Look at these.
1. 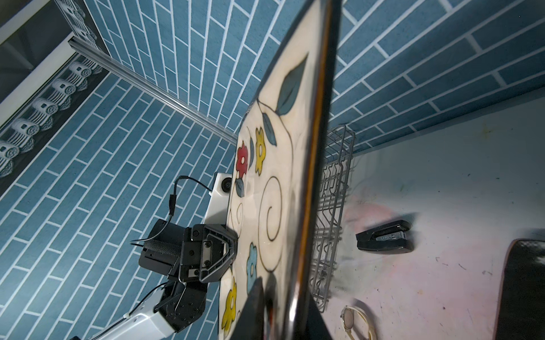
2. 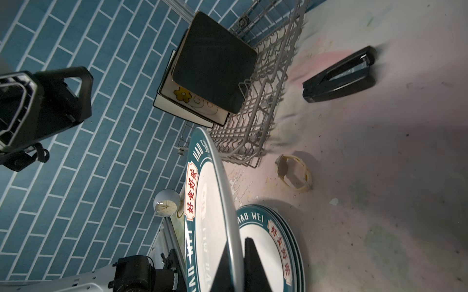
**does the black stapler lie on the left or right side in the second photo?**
right

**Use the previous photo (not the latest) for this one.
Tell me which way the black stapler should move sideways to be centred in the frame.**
left

